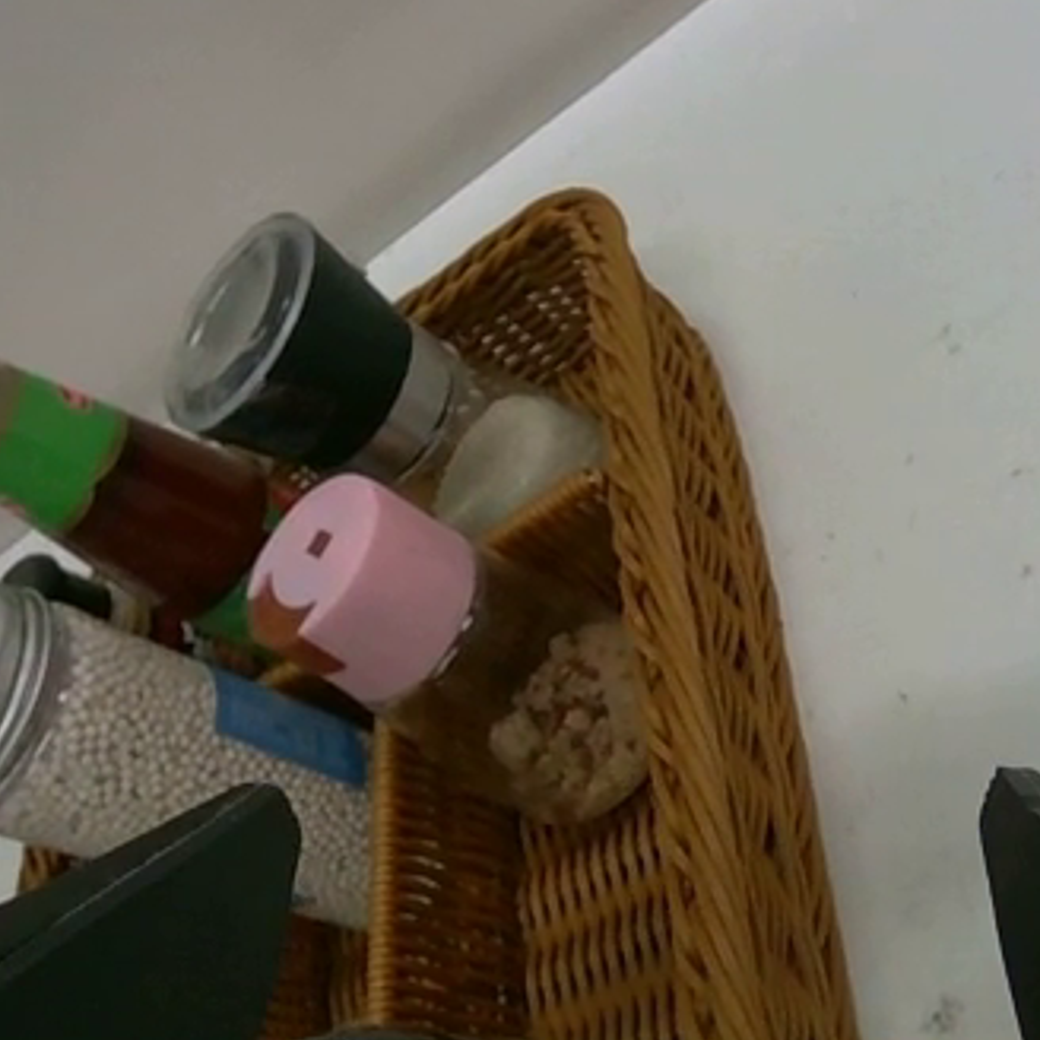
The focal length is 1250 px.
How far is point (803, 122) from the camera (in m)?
0.440
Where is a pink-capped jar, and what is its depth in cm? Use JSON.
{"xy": [493, 664], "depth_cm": 31.0}
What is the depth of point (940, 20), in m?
0.416
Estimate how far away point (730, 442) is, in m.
0.382
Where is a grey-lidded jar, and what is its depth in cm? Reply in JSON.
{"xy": [302, 369], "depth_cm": 30.6}
